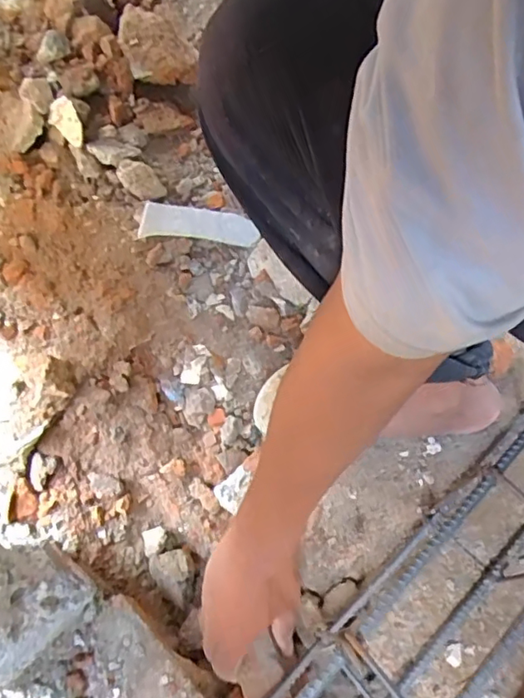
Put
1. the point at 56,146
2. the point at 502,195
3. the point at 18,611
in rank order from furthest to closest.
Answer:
the point at 56,146, the point at 18,611, the point at 502,195

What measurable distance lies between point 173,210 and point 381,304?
0.405m

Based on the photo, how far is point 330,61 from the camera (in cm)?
30.8

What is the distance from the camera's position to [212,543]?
0.718m

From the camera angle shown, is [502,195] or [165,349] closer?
[502,195]

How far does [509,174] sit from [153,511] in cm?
61.5

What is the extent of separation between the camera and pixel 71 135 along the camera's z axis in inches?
25.58

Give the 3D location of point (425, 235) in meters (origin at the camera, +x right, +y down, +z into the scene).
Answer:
(0.073, -0.051, 0.254)

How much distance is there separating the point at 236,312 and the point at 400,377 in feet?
1.120

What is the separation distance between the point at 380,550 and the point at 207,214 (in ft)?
1.385

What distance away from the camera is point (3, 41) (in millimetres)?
690

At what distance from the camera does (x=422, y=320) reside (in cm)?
30.3

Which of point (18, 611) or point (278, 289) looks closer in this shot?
point (18, 611)

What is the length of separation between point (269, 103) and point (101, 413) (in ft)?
1.479

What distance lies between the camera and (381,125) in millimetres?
249

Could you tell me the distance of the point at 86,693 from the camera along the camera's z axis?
1.874 feet

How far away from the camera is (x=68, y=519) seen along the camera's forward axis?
67.1 cm

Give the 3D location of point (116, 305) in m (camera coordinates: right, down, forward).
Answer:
(-0.169, -0.051, 0.668)

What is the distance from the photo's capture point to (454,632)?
1.857 ft

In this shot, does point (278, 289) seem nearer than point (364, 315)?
No

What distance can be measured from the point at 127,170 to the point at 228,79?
1.254 ft

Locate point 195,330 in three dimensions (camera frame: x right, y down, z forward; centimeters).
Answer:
(-8.0, -2.3, 70.1)

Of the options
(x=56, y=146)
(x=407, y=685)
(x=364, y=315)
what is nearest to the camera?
(x=364, y=315)
